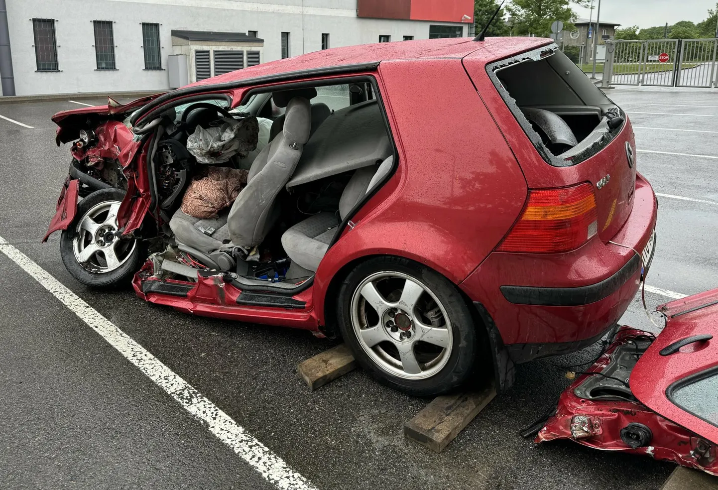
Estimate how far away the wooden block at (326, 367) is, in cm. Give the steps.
Opposite edges: (300, 378), (351, 352)
True size ≈ 30.0 cm
Apparent size = √((351 − 300)² + (378 − 352)²) = 57 px
Focal length ≈ 610 px
Distance = focal length × true size / apparent size = 610 × 30.0 / 57 = 321.1 cm
